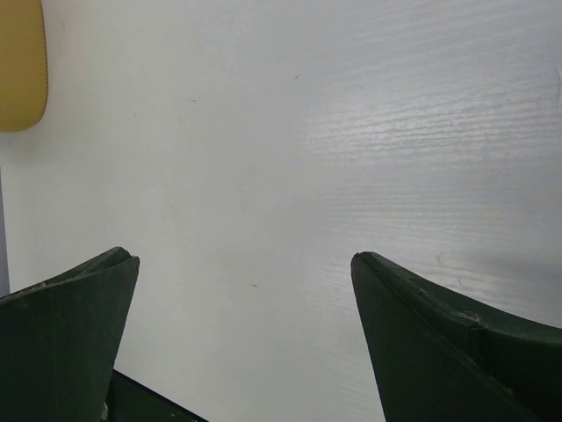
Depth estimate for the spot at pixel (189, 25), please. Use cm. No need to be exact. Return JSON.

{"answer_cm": 33}

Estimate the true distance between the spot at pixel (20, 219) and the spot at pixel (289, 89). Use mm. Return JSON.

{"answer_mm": 545}

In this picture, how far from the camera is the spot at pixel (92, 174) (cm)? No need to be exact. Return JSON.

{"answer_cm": 44}

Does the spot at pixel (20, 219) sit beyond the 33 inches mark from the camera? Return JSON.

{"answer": false}

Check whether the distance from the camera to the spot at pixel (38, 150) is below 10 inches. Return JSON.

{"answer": false}

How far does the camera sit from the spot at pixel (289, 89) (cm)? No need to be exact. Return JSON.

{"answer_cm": 28}

